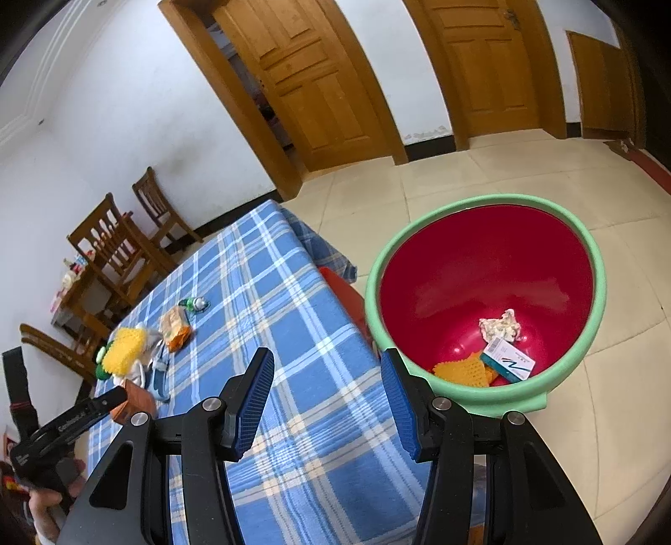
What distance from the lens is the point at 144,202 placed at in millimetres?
1935

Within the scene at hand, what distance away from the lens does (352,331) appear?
0.202 metres

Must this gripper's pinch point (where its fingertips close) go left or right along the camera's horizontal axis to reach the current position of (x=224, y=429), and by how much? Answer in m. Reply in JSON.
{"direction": "left", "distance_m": 0.034}

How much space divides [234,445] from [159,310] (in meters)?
0.459

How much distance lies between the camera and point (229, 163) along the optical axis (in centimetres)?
171.2

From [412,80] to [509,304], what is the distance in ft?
4.839

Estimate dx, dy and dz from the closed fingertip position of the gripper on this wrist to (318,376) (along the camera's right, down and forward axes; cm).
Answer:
(-1.0, 3.1, 5.9)

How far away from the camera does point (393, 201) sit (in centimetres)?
131.1

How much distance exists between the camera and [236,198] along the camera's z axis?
195.7 cm

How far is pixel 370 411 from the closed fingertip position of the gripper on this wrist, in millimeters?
56

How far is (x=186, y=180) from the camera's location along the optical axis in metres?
1.821

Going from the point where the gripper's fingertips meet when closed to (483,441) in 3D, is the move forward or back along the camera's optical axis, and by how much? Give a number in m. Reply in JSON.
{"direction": "back", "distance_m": 0.069}

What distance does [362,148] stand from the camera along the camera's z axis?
1.757m

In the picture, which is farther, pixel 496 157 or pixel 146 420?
pixel 496 157

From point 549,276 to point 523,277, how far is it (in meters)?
0.052

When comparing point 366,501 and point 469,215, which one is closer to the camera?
point 366,501

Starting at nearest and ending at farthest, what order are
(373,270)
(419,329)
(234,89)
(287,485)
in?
(287,485)
(373,270)
(419,329)
(234,89)

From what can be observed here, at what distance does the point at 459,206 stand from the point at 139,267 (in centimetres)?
179.4

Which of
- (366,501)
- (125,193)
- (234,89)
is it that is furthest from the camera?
(125,193)

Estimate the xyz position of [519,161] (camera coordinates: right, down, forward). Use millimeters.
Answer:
(1114, -736, 1085)

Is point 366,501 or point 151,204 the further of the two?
point 151,204

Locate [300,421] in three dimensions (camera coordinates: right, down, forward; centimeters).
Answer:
(-2.1, 9.7, 16.8)

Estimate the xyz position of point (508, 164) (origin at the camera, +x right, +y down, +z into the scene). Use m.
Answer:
(1.030, -0.707, 1.112)

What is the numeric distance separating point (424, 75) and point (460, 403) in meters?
1.676

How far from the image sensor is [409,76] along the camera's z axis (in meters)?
1.096

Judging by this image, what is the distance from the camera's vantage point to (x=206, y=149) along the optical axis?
1.617 m

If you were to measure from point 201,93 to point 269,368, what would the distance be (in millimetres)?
1987
